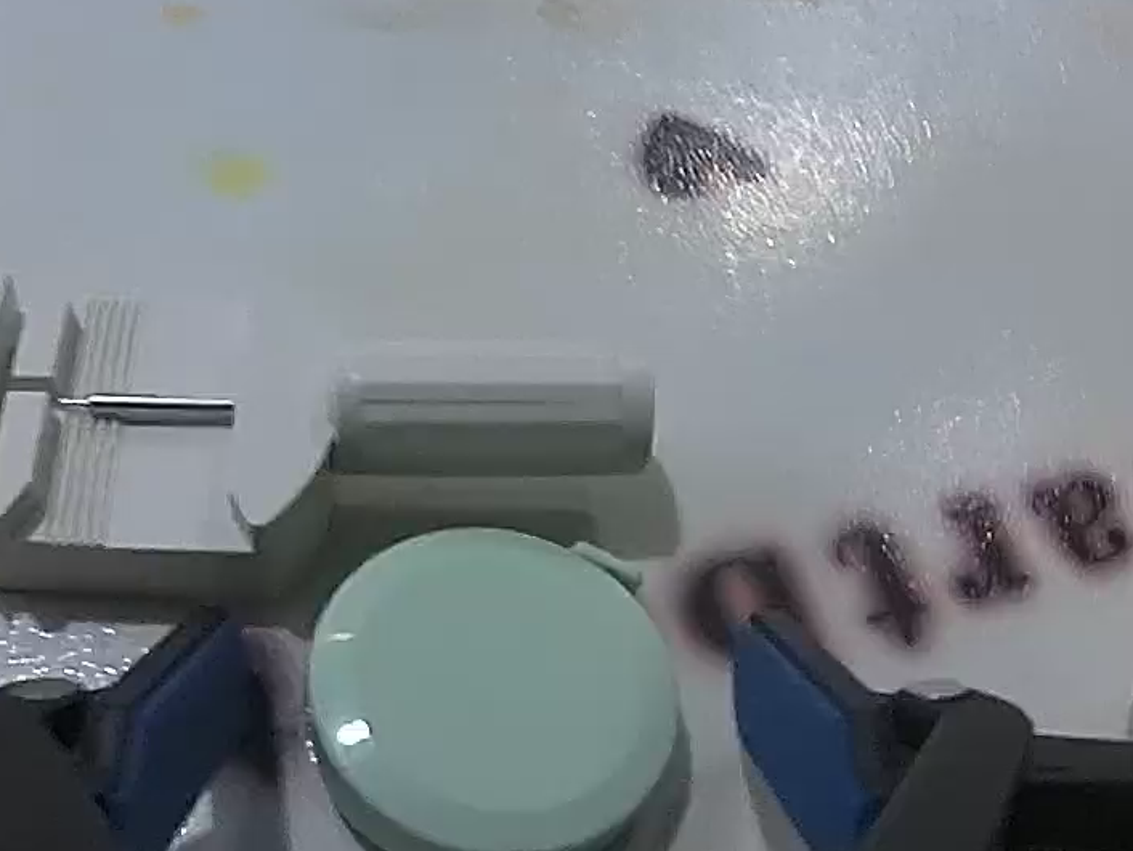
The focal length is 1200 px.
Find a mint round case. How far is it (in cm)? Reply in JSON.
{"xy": [496, 704], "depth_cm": 15.0}
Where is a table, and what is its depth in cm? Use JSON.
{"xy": [817, 21], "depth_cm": 29.0}
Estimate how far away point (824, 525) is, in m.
0.192
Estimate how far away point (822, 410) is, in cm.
20.8
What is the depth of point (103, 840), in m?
0.077
